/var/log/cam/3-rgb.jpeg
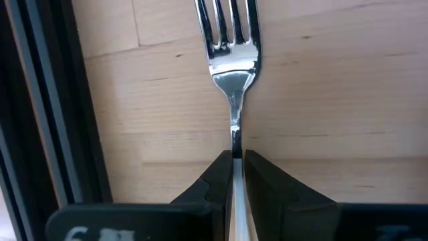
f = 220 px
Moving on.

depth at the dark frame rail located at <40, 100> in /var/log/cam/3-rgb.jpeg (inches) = 4.6
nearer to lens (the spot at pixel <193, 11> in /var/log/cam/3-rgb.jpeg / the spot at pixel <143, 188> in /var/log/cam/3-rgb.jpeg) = spot at pixel <193, 11> in /var/log/cam/3-rgb.jpeg
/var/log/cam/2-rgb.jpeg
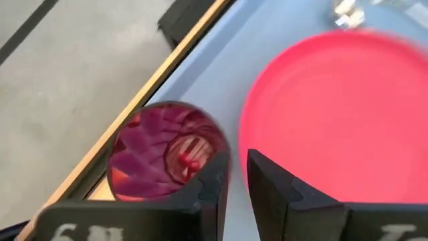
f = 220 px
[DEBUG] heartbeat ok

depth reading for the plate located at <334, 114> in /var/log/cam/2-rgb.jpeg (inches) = 9.4
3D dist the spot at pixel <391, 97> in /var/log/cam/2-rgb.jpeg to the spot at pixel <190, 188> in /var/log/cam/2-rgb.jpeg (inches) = 10.6
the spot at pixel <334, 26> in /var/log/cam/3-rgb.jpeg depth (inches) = 3.4
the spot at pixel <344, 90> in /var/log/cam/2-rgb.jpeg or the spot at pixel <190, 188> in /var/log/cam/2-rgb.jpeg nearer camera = spot at pixel <190, 188> in /var/log/cam/2-rgb.jpeg
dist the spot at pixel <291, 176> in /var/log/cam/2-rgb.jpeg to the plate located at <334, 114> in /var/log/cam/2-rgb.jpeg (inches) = 7.7
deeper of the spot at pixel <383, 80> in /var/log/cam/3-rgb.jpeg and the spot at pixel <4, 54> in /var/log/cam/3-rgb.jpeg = spot at pixel <4, 54> in /var/log/cam/3-rgb.jpeg
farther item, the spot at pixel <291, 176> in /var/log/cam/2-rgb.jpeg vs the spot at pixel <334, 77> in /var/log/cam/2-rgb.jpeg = spot at pixel <334, 77> in /var/log/cam/2-rgb.jpeg
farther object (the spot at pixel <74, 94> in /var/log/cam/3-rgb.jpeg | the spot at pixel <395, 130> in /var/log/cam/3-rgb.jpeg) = spot at pixel <74, 94> in /var/log/cam/3-rgb.jpeg
